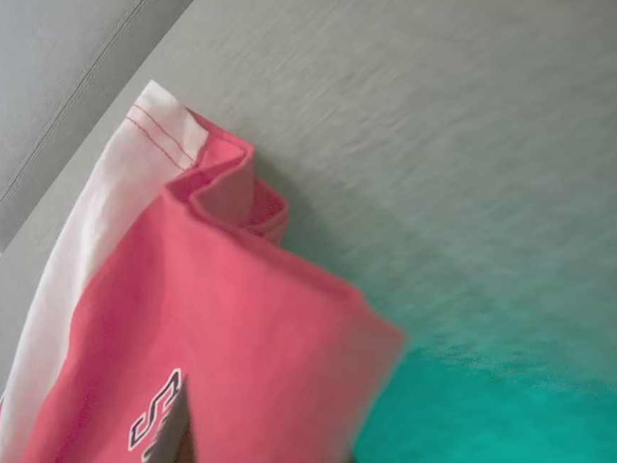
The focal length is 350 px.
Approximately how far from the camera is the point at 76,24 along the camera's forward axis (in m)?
0.345

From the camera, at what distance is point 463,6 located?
11.6 centimetres

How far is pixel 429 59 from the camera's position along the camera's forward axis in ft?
0.379

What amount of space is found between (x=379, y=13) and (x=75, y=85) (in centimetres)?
35.4

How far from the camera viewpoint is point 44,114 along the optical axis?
353mm

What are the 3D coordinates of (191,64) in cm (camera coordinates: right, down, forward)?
(-6.0, -8.7, 18.1)

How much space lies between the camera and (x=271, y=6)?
16.0 cm

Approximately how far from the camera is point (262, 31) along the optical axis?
0.157 m

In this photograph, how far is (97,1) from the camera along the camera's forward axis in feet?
1.108

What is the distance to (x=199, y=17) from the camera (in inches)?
7.58

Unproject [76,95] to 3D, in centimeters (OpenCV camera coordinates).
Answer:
(-24.4, -14.6, 34.8)

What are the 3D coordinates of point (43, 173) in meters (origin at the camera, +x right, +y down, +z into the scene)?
(-0.308, -0.070, 0.372)

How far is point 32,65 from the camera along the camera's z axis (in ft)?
1.189
